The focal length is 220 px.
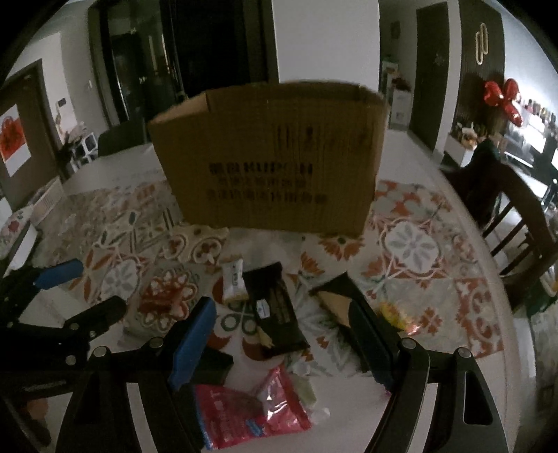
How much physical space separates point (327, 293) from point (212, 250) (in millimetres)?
140

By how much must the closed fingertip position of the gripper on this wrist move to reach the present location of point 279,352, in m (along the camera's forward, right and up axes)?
(0.026, -0.003, -0.053)

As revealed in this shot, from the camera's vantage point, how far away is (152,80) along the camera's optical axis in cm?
108.5

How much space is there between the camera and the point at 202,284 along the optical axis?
21.2cm

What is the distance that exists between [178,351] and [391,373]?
0.271 ft

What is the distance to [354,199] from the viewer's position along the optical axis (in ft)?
0.648

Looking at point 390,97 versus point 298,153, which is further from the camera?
point 390,97

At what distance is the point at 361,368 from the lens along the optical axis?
14.4cm

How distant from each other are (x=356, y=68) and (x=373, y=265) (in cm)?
124.7

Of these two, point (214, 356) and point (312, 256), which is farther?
point (312, 256)

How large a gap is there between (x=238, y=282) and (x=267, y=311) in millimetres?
42

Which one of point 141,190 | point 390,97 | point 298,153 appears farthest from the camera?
point 390,97

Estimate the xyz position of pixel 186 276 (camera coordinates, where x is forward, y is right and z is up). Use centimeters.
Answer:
(21.9, -10.7, -4.0)

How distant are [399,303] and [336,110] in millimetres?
179

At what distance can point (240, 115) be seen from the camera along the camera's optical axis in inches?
5.99

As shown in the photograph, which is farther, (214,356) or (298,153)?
(298,153)

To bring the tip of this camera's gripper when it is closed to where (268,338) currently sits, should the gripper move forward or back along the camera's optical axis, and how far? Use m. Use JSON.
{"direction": "forward", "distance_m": 0.031}

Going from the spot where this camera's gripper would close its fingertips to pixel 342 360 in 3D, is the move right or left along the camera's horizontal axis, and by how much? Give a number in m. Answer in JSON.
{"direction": "right", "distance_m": 0.048}

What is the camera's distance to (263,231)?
257mm

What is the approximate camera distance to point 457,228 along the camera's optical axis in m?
0.235

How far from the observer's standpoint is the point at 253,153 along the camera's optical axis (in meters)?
0.178

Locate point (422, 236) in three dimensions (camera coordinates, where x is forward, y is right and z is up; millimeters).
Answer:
(231, 176, 4)

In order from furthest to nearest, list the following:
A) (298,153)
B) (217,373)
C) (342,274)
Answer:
1. (342,274)
2. (298,153)
3. (217,373)

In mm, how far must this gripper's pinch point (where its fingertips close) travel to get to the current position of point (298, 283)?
78

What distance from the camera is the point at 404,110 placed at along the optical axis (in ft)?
7.991

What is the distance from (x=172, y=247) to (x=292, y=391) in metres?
0.216

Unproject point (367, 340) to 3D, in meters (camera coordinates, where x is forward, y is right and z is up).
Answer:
(0.086, 0.039, -0.046)
